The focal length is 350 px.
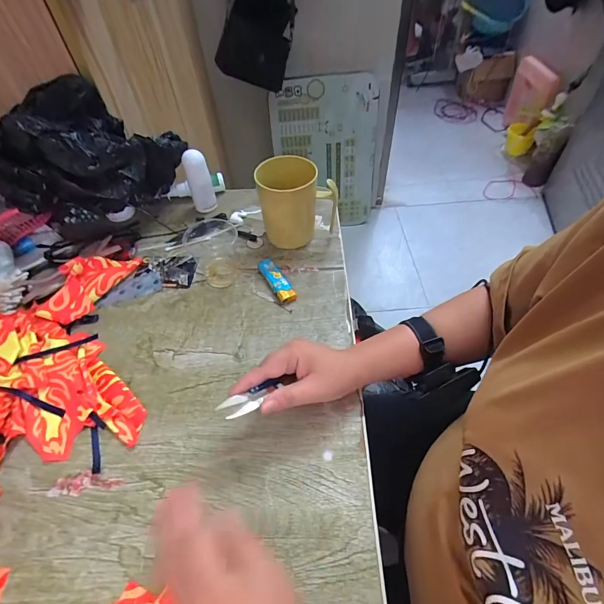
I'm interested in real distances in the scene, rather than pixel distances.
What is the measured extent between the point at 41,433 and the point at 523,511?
436 mm

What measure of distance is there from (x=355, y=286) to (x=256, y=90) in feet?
2.54

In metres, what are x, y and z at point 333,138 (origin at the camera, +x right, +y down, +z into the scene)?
(0.124, -0.644, 1.390)

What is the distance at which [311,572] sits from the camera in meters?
0.29

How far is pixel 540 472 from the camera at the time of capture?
0.676ft

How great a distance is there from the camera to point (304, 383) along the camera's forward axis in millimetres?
335

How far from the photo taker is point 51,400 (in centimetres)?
38.7

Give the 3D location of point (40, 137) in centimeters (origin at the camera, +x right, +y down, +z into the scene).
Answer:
(-31.8, -20.0, 42.8)

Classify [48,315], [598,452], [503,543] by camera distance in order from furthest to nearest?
[48,315]
[503,543]
[598,452]

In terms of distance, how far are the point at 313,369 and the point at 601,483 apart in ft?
0.72

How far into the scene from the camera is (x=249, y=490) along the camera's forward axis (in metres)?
0.33

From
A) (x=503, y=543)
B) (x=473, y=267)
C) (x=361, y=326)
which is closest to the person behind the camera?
(x=503, y=543)

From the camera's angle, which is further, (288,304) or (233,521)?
(288,304)

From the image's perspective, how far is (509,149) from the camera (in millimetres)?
1959

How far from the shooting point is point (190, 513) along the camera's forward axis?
25.8 cm

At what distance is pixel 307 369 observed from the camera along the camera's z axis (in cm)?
34.4

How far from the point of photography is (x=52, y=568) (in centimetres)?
30.2

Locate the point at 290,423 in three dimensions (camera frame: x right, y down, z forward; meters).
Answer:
(-0.012, 0.128, 0.371)

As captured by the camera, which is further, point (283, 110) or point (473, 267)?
point (473, 267)

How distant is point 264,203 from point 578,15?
2344mm

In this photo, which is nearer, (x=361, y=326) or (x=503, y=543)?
(x=503, y=543)

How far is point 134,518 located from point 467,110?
9.252 ft

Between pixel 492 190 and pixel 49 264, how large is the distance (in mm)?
1889
